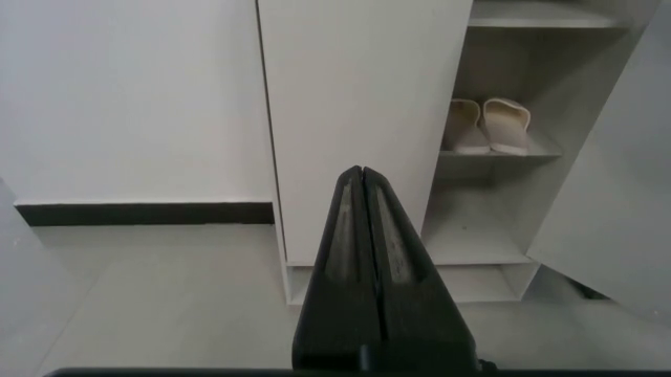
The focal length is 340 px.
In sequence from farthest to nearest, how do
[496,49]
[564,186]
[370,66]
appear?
[496,49] > [564,186] > [370,66]

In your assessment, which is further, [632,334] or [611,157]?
[632,334]

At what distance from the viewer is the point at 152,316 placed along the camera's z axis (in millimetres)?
661

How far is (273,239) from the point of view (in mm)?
825

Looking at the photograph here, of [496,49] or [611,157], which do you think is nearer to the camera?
[611,157]

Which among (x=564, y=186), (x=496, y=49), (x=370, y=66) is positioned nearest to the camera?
(x=370, y=66)

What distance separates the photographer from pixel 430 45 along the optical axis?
1.302 feet

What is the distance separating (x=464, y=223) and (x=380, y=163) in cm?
31.2

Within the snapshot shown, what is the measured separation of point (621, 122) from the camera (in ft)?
1.498

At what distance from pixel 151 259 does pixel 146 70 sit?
1.331ft

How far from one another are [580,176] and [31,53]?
3.089 ft

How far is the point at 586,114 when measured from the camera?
492 mm

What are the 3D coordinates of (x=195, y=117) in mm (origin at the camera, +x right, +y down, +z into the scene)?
(-284, -153, 697)

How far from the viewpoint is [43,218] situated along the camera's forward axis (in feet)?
2.697

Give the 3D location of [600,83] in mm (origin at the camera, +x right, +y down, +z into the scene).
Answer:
(368, -152, 470)

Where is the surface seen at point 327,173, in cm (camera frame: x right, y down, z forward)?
(-1.0, -2.9, 50.2)

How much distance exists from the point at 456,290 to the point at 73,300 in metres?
0.780

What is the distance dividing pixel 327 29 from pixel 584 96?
395mm

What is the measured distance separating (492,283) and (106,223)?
35.89 inches

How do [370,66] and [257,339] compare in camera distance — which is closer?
[370,66]

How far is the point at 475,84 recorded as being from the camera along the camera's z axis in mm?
697

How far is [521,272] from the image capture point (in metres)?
0.662

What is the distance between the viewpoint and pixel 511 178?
706 mm
